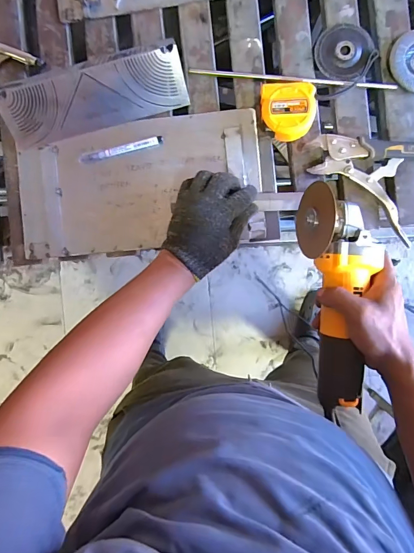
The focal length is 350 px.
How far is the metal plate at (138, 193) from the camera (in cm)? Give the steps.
Edges: (20, 197), (260, 173)
True size ~ 37.8 cm
Apparent size = sqrt((260 - 20)**2 + (197 - 173)**2) = 241 px
Depth = focal length * true size / apparent size = 350 * 37.8 / 241 = 54.9 cm
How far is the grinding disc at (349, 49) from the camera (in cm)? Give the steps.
Edges: (313, 52), (377, 52)
True size ~ 9.7 cm
Apparent size = 377 - 313 = 64 px
Depth = focal length * true size / apparent size = 350 * 9.7 / 64 = 53.0 cm
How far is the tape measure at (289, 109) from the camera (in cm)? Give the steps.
Edges: (288, 82), (288, 143)
True size ~ 9.1 cm
Apparent size = 143 - 82 = 61 px
Depth = focal length * true size / apparent size = 350 * 9.1 / 61 = 52.2 cm
